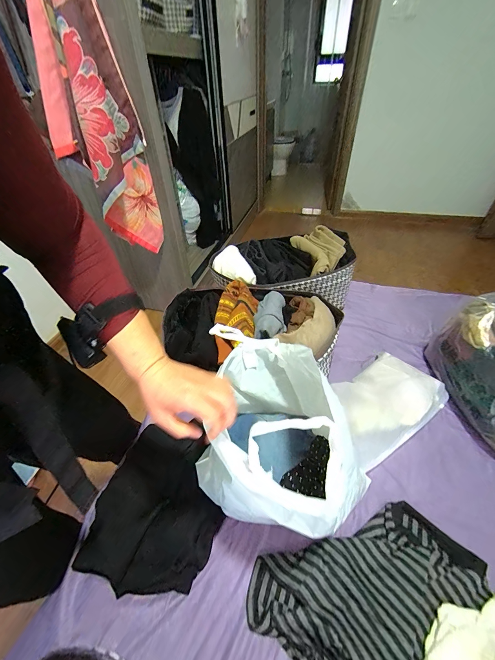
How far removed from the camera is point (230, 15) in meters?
1.76

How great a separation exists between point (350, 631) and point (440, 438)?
1.475 ft

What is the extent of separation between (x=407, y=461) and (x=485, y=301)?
1.487ft

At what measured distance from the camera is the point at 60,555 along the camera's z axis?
52.5 centimetres

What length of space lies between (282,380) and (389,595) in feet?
1.31

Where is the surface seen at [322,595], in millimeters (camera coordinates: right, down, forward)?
(125, 445, 461)

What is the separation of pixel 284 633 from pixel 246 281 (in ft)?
2.46

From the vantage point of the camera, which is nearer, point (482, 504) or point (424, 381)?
point (482, 504)

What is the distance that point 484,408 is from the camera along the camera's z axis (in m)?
0.64

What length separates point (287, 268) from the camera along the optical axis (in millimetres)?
936

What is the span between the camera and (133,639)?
43.2 centimetres

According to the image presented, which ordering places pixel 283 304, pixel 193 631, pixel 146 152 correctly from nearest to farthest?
pixel 193 631
pixel 283 304
pixel 146 152

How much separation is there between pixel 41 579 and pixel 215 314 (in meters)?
0.61

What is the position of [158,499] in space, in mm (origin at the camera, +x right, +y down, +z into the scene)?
(-177, 335, 545)

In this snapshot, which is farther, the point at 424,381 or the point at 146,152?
the point at 146,152

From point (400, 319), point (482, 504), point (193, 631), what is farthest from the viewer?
point (400, 319)

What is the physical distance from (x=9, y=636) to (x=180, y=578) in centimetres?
73.6

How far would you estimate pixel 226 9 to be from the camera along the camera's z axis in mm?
1777

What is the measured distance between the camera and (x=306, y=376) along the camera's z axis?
1.859 feet

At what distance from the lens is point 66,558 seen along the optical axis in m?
0.53

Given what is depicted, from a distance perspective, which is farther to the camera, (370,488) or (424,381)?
(424,381)

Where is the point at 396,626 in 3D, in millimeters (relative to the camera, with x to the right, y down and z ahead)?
(235, 468, 435)

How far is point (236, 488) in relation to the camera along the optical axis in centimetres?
44.5
